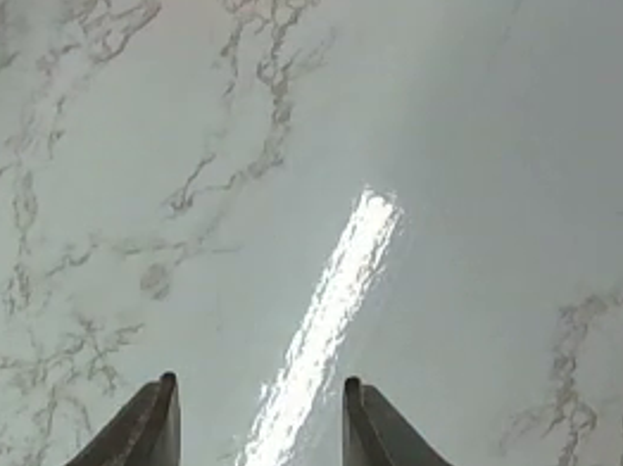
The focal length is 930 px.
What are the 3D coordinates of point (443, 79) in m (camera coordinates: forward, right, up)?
(0.308, 0.043, 0.050)

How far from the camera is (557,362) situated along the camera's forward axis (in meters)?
0.289

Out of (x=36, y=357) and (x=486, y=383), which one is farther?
(x=36, y=357)

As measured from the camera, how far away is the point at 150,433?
0.383ft

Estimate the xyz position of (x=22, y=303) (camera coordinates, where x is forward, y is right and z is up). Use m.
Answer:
(0.358, -0.113, -0.027)

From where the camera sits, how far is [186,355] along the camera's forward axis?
13.06 inches

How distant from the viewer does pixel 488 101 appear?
30.3cm

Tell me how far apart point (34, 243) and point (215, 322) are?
0.084 metres

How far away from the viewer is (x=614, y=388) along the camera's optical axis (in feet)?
0.927

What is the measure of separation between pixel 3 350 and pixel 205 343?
0.292 feet

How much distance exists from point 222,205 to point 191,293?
0.110 feet

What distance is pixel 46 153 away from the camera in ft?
1.178

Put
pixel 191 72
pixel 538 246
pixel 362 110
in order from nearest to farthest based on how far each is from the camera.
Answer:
pixel 538 246 → pixel 362 110 → pixel 191 72

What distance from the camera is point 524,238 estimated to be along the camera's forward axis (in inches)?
11.63

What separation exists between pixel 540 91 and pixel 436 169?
40mm

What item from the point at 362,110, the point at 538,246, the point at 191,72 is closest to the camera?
the point at 538,246

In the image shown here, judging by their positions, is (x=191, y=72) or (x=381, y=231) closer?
(x=381, y=231)

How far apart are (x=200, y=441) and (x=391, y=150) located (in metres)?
0.122

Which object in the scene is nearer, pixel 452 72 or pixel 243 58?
pixel 452 72

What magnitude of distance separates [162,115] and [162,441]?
0.233 meters

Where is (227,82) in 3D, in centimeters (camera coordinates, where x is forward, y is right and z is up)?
(33.5, -3.1, 5.4)

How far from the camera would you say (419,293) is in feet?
1.001

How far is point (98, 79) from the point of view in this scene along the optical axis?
1.159ft
